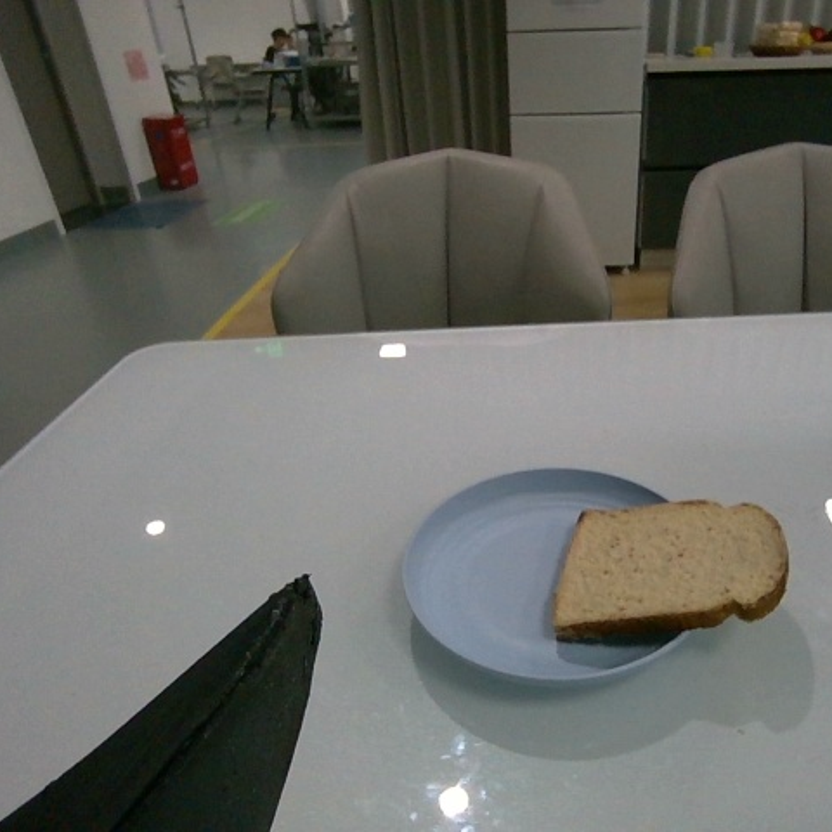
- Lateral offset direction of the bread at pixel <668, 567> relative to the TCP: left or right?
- Right
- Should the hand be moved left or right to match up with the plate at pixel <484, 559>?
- Left
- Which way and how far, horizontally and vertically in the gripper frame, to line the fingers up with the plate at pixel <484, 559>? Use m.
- Left 0.030 meters and down 0.251 meters
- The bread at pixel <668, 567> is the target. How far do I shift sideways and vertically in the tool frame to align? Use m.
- Right 0.083 meters and down 0.215 meters
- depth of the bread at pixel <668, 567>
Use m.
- Approx. 0.419 meters
